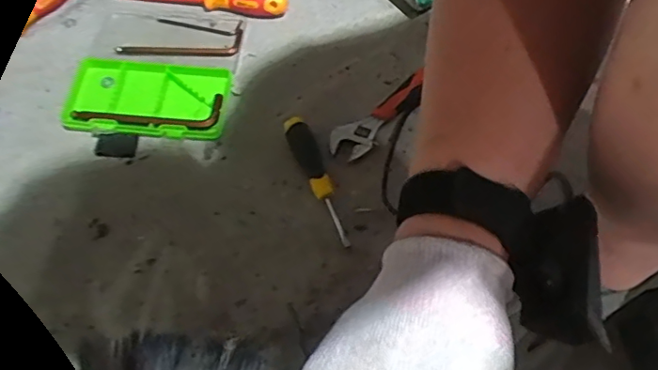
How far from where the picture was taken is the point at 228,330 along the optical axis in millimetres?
533

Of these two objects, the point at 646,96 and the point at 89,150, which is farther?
the point at 89,150

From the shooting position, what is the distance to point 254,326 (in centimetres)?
53.5

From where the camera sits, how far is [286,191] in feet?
1.994

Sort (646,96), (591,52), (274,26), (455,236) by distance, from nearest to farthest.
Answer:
1. (646,96)
2. (455,236)
3. (591,52)
4. (274,26)

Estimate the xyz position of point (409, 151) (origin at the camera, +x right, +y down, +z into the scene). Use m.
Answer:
(0.092, -0.038, 0.631)

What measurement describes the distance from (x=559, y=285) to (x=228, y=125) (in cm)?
46.6

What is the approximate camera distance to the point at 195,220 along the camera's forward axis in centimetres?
59.2

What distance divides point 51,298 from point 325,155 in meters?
0.318

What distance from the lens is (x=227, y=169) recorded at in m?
0.620

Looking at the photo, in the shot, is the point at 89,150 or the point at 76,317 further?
the point at 89,150

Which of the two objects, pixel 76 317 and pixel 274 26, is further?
pixel 274 26

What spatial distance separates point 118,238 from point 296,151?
0.691 feet

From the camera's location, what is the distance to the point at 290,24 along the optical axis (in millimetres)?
729

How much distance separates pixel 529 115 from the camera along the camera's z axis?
0.869 ft

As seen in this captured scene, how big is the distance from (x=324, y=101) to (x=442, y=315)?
1.559ft

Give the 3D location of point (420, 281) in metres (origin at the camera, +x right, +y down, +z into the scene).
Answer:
(0.038, 0.040, 0.228)

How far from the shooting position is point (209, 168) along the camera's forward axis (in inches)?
24.50

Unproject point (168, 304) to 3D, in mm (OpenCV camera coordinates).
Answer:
(-159, 119, 549)

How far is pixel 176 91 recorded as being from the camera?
67.5 cm

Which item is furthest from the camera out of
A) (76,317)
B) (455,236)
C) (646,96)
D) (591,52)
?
(76,317)

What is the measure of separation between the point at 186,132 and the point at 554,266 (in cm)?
47.4

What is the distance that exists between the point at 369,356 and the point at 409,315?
0.022m
